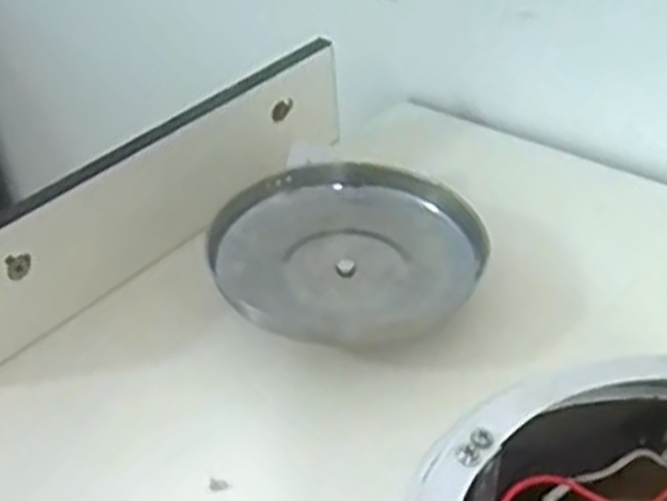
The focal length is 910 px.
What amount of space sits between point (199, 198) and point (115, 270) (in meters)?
0.088

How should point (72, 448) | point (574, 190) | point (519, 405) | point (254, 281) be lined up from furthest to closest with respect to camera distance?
point (574, 190) > point (254, 281) > point (72, 448) > point (519, 405)

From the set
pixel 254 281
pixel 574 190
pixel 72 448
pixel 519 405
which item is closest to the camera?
pixel 519 405

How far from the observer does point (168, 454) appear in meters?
0.543

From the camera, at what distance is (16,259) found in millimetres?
593

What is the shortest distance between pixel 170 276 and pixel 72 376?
4.48 inches

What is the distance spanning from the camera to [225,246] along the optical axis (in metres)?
0.640

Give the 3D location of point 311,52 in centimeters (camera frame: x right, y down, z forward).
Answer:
(-1.7, -15.9, 76.2)

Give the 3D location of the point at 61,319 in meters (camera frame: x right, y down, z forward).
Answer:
(-0.189, 0.049, 0.640)

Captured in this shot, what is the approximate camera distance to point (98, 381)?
0.600 metres

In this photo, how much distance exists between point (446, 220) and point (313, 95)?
191 millimetres

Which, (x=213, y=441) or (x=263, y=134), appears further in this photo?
(x=263, y=134)

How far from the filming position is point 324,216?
2.181 ft

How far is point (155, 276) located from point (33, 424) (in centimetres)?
15.3

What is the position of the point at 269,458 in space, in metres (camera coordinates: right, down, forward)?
(-0.039, 0.127, 0.548)

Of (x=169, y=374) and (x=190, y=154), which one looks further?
(x=190, y=154)

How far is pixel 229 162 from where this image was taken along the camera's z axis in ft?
2.349

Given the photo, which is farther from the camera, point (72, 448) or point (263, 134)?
point (263, 134)

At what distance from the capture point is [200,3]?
4.802 feet

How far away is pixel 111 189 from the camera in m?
0.633

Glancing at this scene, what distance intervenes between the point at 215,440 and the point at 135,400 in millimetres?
64

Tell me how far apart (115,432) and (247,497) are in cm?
10.0

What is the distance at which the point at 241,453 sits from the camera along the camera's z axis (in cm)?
55.0
